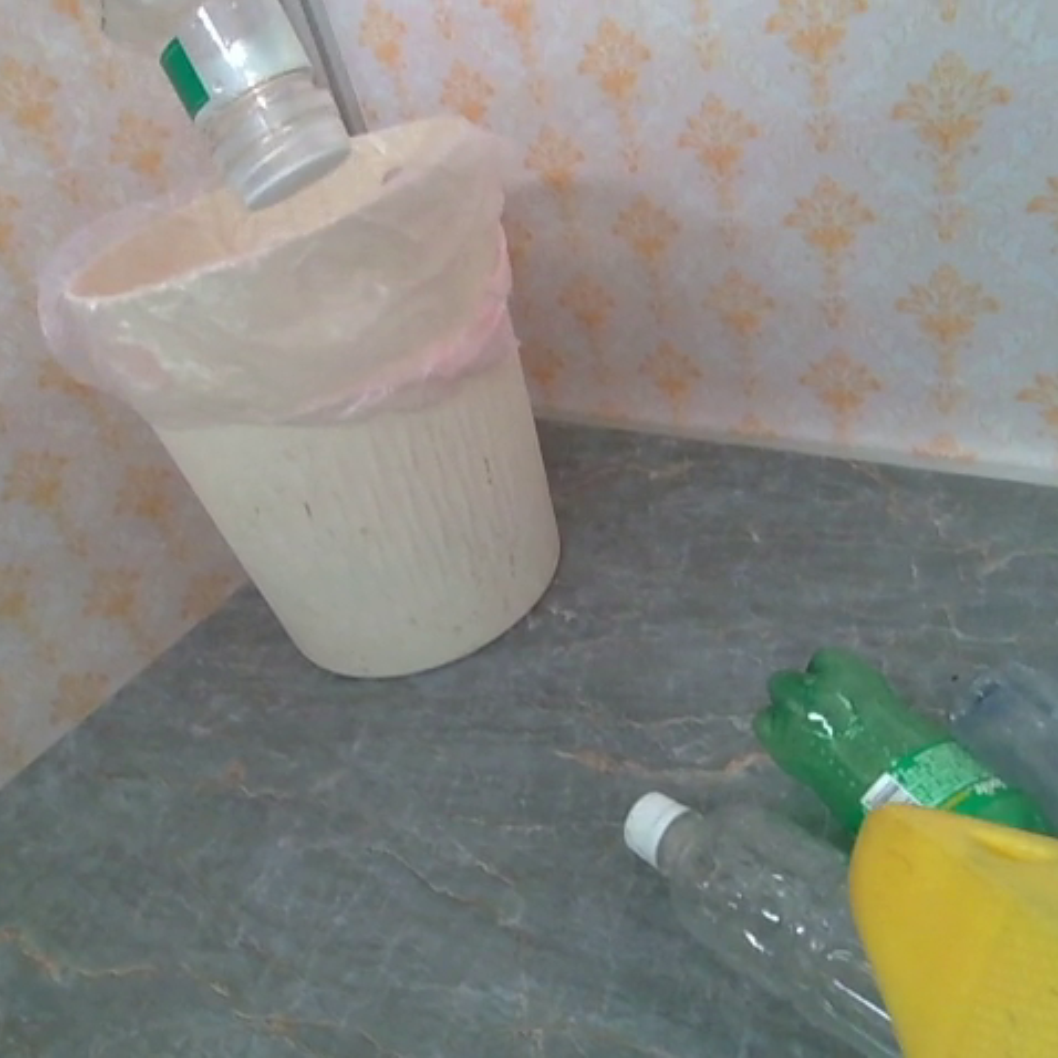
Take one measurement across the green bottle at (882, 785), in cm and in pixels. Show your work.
Physical size ≈ 5.9 cm
Endpoints: (847, 828), (935, 723)
Size in the image = √((935 - 847)² + (828 - 723)²) = 137 px
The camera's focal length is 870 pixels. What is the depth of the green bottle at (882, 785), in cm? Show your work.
Distance = focal length × physical size / size in the image = 870 × 5.9 / 137 = 37.5 cm
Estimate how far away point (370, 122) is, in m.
0.804
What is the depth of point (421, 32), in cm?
70.7
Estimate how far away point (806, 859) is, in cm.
33.4
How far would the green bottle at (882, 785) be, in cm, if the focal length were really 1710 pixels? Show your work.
Distance = focal length × physical size / size in the image = 1710 × 5.9 / 137 = 73.6 cm
